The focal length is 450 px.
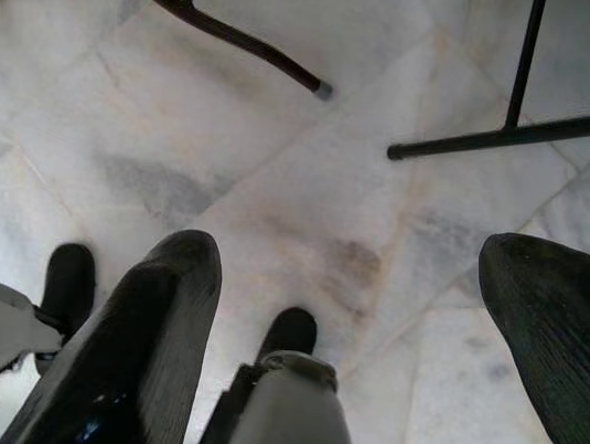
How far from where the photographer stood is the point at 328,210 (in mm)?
667

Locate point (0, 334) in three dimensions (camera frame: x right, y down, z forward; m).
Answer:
(-0.277, 0.105, 0.414)

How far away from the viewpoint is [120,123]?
2.238ft

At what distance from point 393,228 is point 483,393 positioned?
0.266 m

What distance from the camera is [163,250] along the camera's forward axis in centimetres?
8.5

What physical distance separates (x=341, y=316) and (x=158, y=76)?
1.510 feet

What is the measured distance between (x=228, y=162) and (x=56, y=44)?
0.340m

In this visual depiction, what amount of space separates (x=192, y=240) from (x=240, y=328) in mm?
578

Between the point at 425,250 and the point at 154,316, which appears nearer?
the point at 154,316

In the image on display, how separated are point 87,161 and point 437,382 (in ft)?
2.008

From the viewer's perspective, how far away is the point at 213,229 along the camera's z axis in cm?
66.4

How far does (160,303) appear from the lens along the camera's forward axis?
6.5cm

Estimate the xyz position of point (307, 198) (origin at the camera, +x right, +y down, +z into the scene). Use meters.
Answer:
(0.018, -0.035, 0.669)

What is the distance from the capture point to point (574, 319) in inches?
2.65

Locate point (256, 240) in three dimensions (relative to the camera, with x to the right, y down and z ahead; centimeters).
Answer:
(-5.7, 2.7, 66.3)

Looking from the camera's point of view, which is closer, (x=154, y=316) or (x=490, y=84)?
(x=154, y=316)

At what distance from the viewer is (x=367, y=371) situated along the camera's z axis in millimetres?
644

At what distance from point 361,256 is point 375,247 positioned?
0.025m

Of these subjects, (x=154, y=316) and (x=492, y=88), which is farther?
(x=492, y=88)

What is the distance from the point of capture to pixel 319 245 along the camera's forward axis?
0.662 m

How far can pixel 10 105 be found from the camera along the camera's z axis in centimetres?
68.6
